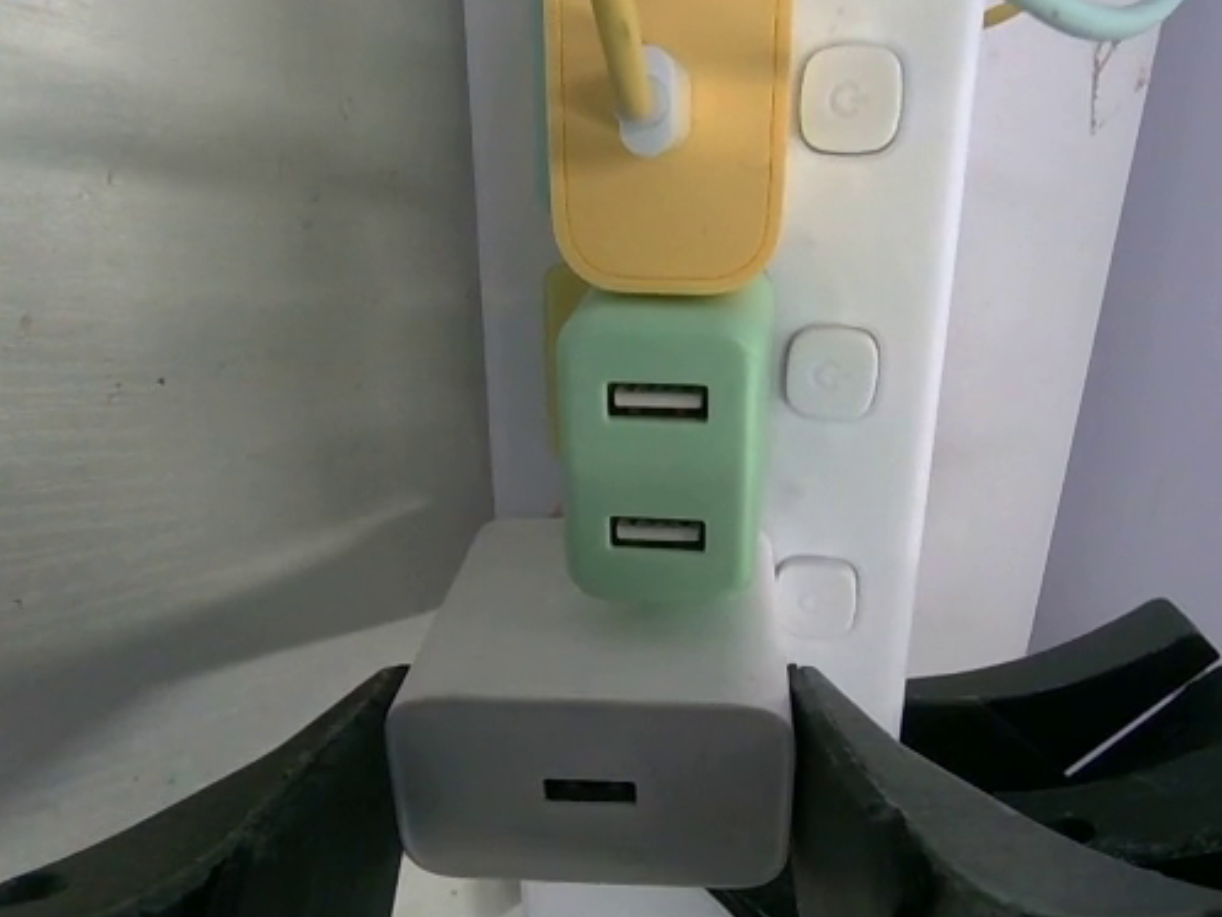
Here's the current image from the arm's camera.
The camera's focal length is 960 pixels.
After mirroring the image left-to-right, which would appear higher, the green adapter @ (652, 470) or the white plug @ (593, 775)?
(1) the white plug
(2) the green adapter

2

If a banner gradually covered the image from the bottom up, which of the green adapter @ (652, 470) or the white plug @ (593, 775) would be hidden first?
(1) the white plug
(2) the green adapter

1

